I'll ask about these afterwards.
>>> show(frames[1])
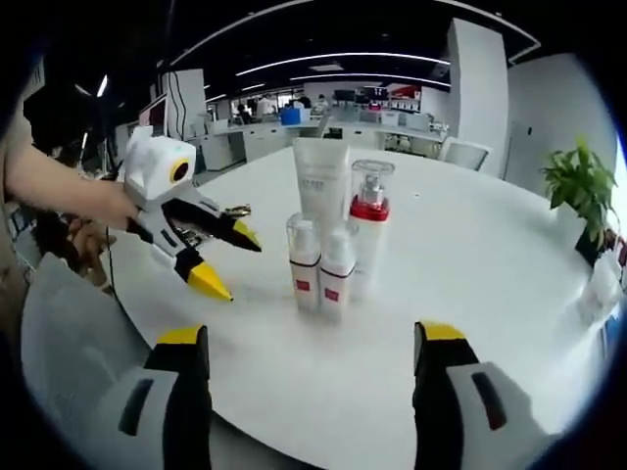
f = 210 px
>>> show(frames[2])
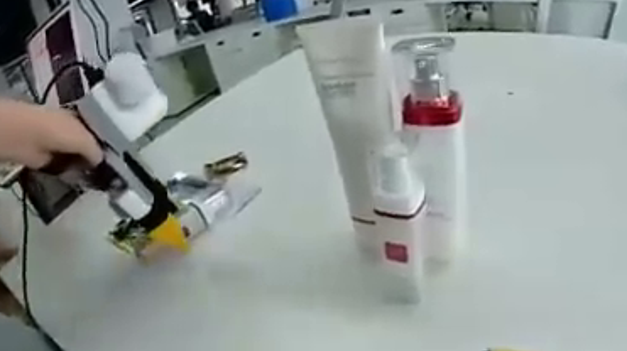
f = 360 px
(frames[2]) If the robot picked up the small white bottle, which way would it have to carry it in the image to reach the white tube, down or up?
Up.
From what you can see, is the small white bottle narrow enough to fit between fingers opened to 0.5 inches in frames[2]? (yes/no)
No.
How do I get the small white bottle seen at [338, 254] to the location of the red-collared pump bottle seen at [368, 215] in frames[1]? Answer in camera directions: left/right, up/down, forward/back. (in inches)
Right: 1.2 inches, up: 1.4 inches and forward: 0.4 inches.
